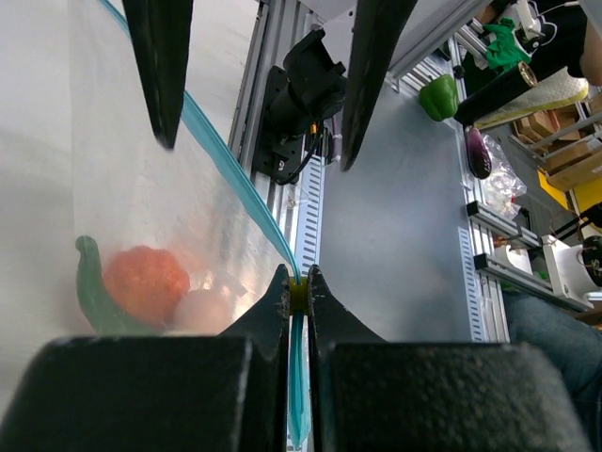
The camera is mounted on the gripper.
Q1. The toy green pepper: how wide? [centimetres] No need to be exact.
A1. 8

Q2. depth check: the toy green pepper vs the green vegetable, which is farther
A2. toy green pepper

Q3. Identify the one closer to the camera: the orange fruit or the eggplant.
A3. orange fruit

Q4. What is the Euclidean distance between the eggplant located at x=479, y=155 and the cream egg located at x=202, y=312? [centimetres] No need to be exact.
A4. 74

